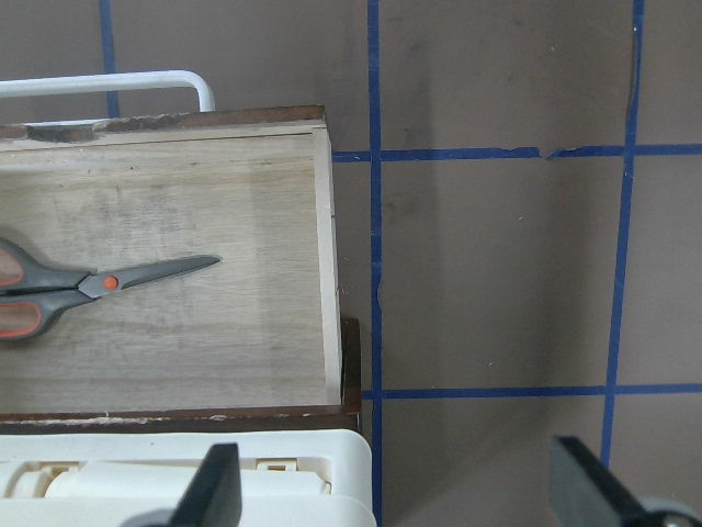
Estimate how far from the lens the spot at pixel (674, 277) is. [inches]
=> Somewhere near 19.5 in.
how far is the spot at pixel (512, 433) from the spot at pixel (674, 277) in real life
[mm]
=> Just about 223 mm.
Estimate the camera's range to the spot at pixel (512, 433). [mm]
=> The camera is 526 mm from the spot at pixel (512, 433).
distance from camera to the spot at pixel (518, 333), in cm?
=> The depth is 50.7 cm.
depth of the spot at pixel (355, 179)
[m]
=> Approximately 0.483 m.
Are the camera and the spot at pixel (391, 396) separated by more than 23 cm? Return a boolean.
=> True
